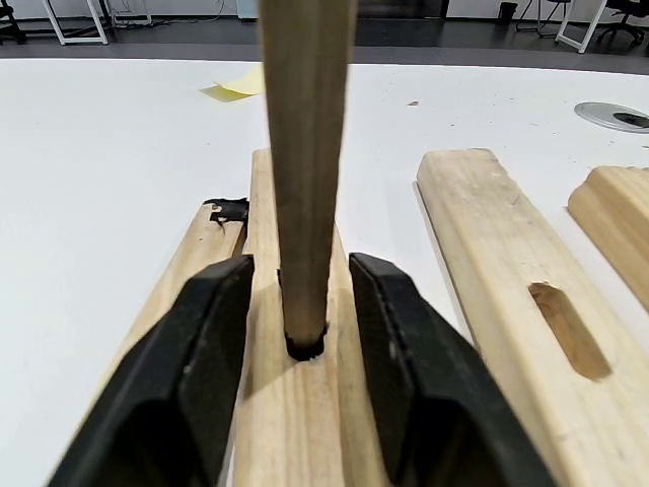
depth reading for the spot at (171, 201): 0.171 metres
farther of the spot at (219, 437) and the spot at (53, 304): the spot at (53, 304)
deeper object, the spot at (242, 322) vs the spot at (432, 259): the spot at (432, 259)
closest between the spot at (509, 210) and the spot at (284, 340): the spot at (284, 340)
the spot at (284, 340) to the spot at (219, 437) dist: 0.030 metres
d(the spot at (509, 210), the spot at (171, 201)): 0.169 metres
